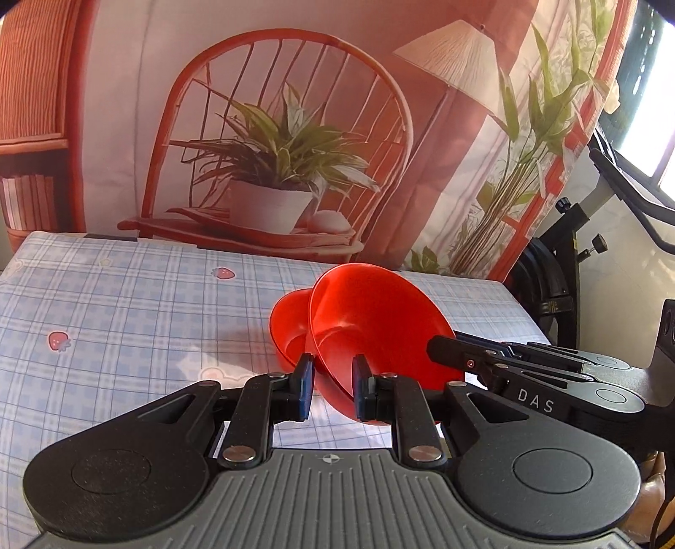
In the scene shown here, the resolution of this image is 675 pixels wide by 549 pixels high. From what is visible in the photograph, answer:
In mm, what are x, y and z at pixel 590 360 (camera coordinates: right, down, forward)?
(180, 51, 159)

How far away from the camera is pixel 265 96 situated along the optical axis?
381 mm

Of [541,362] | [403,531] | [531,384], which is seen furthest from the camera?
[541,362]

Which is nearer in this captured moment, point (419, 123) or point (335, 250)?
point (419, 123)

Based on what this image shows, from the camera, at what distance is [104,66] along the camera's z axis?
26.4cm

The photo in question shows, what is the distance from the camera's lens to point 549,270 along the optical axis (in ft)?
2.628

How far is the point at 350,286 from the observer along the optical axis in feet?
0.676

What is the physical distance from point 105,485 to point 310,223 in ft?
1.783

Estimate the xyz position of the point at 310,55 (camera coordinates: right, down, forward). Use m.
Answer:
(-0.029, -0.318, 0.353)

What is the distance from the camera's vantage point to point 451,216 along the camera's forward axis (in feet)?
2.134

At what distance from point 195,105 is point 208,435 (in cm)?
43.7

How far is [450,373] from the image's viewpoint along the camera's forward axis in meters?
0.196

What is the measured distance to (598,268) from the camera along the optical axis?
2.802 feet

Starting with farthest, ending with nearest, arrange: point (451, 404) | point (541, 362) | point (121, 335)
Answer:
point (121, 335)
point (541, 362)
point (451, 404)

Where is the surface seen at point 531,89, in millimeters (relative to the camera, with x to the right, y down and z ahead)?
(404, -396, 448)

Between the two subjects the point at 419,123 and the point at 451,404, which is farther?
the point at 419,123

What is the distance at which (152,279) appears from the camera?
1.132 ft

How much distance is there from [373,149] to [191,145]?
292 mm

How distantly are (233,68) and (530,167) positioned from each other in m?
0.649

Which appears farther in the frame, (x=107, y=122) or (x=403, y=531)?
(x=107, y=122)

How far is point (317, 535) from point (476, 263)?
83.8 centimetres

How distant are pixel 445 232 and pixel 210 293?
53.2cm

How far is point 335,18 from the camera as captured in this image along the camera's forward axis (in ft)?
1.041
